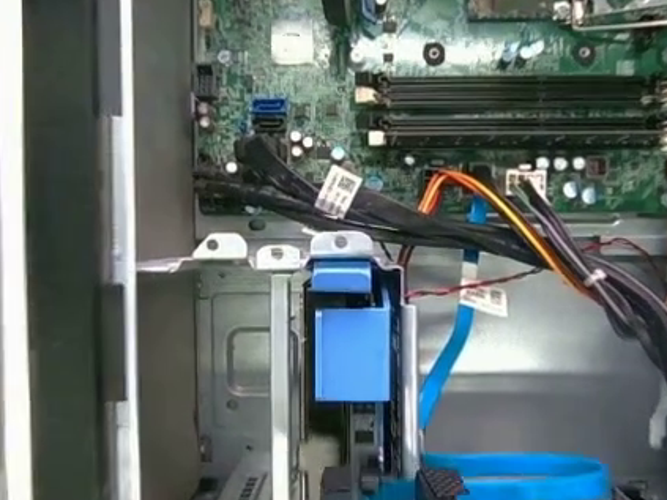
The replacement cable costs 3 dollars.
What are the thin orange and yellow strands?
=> Electrical wires
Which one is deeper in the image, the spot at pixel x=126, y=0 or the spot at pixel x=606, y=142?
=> spot at pixel x=606, y=142
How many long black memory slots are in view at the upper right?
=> Four
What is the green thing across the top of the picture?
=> It is a computer motherboard.
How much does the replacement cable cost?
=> 3 dollars
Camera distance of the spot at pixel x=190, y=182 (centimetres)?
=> 30.2
